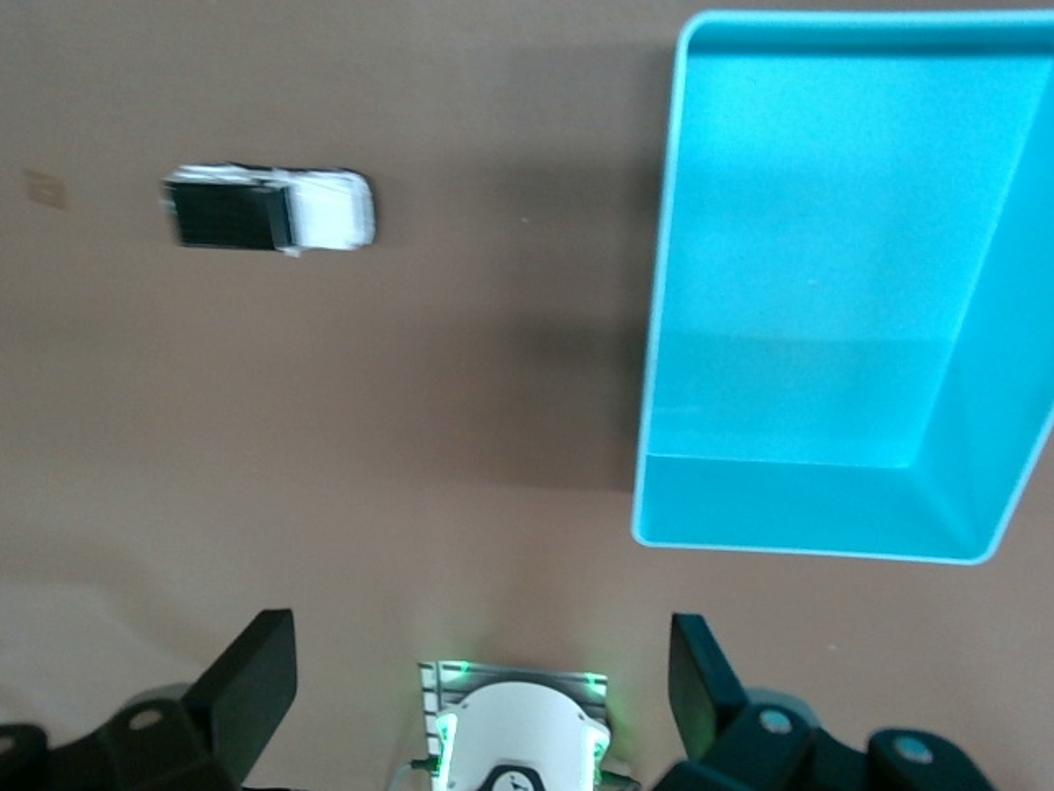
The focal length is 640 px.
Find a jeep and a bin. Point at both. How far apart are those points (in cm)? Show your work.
Jeep: pixel (272, 210), depth ≈ 37.6 cm
Bin: pixel (659, 279), depth ≈ 35.5 cm
Gap across the image ≈ 22.9 cm
Depth gap = 37.6 - 35.5 = 2.1 cm
Distance = √(gap across the image² + depth gap²) = √(22.9² + 2.1²) = 23.0 cm
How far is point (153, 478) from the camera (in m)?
0.58
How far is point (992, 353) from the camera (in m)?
0.42
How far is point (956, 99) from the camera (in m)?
0.39
